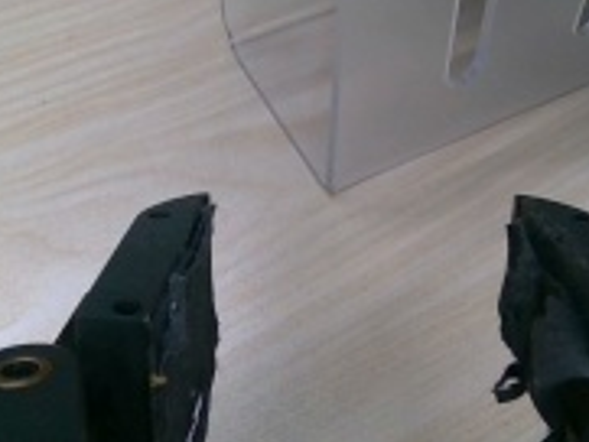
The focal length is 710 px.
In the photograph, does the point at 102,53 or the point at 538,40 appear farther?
the point at 102,53

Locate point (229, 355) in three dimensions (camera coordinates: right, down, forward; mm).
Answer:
(-16, 34, 176)

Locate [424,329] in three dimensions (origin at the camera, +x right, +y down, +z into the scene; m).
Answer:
(0.033, 0.028, 0.180)

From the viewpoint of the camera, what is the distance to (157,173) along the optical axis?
0.676ft

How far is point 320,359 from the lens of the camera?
0.18 meters

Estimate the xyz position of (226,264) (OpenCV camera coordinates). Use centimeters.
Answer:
(-1.8, 1.2, 19.1)

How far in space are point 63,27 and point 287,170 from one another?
9.5cm

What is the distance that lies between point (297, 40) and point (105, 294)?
16.9 cm

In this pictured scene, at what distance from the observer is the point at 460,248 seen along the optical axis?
193 mm

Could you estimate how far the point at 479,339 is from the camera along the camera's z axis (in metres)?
0.18

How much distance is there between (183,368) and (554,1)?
14.0 cm

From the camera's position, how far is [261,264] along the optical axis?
191 millimetres

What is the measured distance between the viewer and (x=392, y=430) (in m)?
0.17

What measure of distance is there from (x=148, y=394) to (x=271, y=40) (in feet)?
0.57

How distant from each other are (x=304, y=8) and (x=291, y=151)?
0.164ft

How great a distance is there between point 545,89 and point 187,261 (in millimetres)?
155

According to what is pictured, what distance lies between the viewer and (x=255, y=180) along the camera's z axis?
20.6 cm

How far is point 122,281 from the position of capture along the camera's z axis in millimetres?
82

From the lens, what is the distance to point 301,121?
0.22 m
